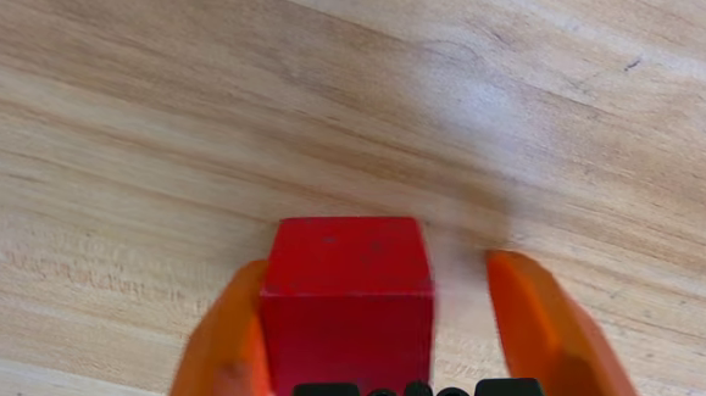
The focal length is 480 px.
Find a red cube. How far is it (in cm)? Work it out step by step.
Location: (348, 293)
Opposite edges: (262, 322), (433, 295)
Span in pixels = sqrt((433 - 262)^2 + (322 - 295)^2) = 173 px
Real span: about 3.9 cm
Depth = focal length * real span / span in pixels = 480 * 3.9 / 173 = 10.8 cm
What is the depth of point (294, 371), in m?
0.115
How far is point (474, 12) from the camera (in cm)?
11.5
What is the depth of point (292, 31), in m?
0.116
